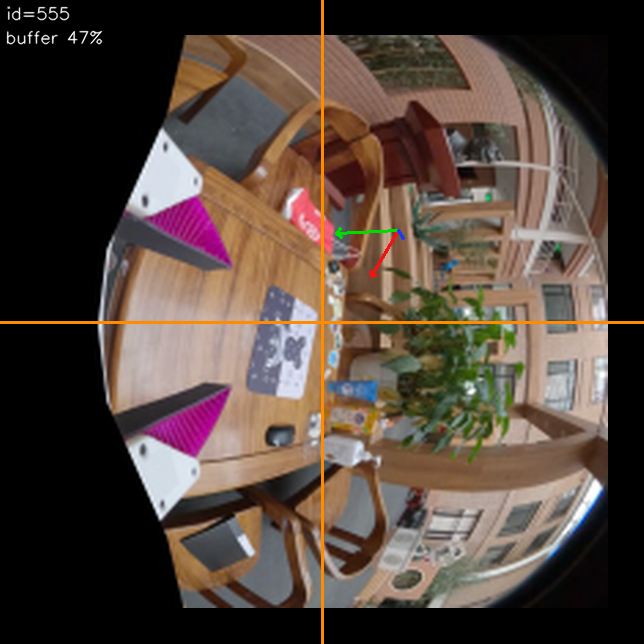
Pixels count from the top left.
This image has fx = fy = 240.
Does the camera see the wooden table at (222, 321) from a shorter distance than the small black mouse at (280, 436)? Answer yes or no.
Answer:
Yes.
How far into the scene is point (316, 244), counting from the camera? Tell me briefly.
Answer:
Depth: 71.7 cm.
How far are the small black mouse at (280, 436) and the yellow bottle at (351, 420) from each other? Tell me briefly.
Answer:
Around 24.0 cm, point to point.
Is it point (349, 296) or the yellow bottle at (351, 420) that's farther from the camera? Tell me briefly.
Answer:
My answer is point (349, 296).
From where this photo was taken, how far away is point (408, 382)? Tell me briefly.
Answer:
The camera is 105.6 cm from point (408, 382).
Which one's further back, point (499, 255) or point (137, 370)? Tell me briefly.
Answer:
I think point (499, 255).
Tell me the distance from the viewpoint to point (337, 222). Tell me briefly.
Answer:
223.2 cm, roughly.
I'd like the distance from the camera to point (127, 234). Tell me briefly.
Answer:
6.9 cm, roughly.
